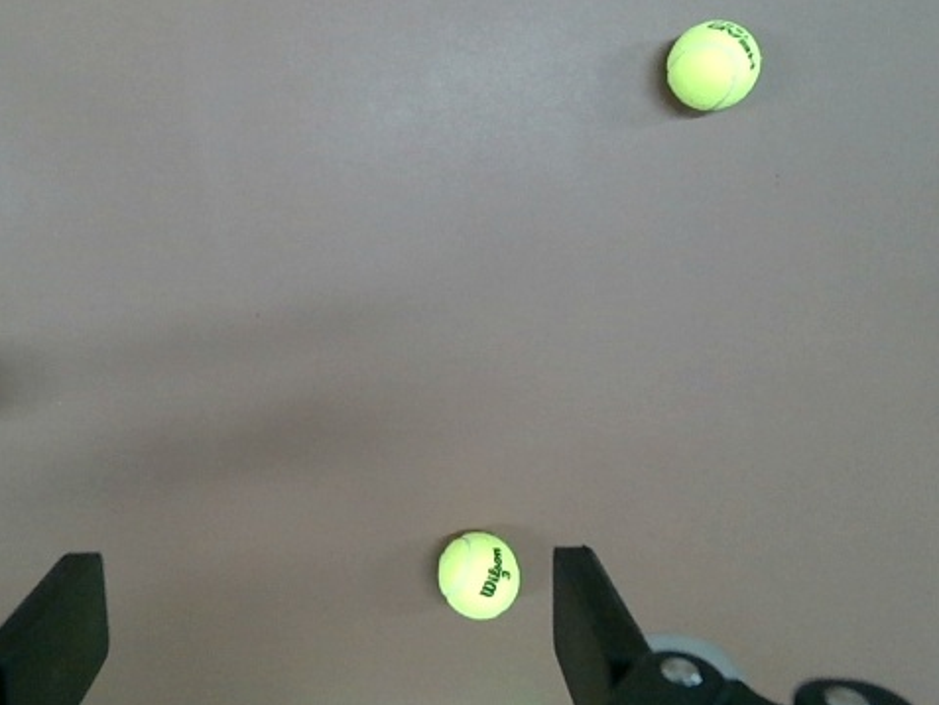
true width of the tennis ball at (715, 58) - 66 mm
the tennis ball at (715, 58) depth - 567 mm
